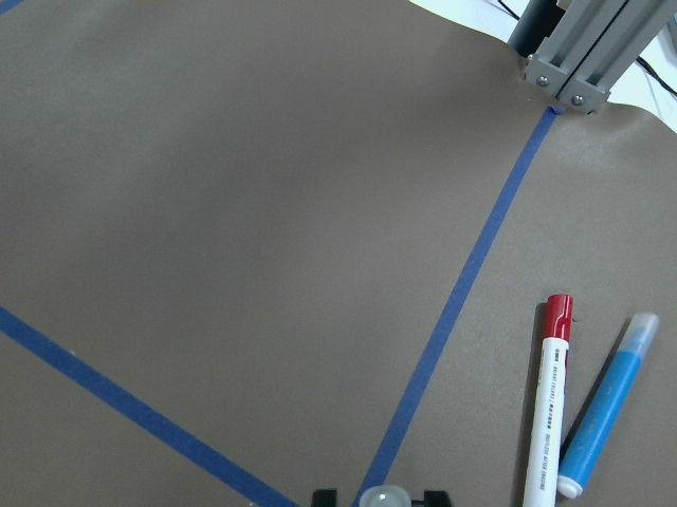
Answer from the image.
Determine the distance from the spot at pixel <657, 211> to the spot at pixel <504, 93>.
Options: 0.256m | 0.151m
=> 0.151m
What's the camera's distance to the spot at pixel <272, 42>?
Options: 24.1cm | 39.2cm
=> 39.2cm
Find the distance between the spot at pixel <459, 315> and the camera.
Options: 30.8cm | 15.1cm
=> 30.8cm
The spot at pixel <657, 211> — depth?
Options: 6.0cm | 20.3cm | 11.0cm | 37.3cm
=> 37.3cm
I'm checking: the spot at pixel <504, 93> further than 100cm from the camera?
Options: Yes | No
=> No
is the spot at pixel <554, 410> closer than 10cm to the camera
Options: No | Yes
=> No
